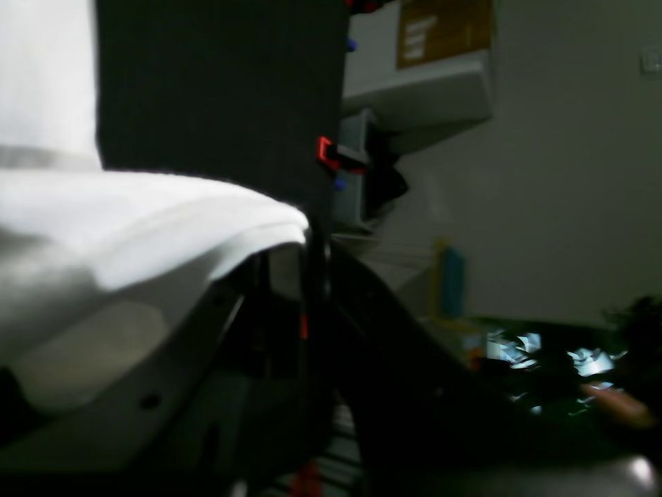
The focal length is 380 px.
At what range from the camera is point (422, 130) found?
6.373 ft

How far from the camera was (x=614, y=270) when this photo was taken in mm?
1525

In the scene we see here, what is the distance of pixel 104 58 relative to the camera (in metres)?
0.220

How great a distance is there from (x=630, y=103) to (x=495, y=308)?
37.81 inches

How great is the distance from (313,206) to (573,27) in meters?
1.885

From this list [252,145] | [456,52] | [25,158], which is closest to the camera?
[25,158]

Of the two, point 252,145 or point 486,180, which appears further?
point 486,180

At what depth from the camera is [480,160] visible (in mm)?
1798

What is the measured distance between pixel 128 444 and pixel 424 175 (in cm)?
195.3

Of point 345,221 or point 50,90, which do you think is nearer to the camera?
point 50,90

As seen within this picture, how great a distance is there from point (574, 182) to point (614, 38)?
2.046 feet

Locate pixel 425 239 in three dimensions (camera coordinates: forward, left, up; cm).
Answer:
(184.0, -43.8, 4.1)

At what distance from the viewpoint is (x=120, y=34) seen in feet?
0.754

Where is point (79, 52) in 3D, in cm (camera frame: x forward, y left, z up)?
(20.3, 14.4, 11.2)

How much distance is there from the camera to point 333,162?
48.9cm

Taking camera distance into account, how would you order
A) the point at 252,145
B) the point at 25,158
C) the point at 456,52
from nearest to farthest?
the point at 25,158, the point at 252,145, the point at 456,52

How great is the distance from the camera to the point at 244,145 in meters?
0.343

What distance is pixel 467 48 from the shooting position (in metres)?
1.515

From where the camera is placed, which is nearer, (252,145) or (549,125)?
(252,145)

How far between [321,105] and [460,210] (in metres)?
1.455

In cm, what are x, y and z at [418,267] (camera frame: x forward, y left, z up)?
(182.6, -40.6, -8.9)

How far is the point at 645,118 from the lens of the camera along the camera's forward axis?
1.563m

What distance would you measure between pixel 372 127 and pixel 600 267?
109.6cm
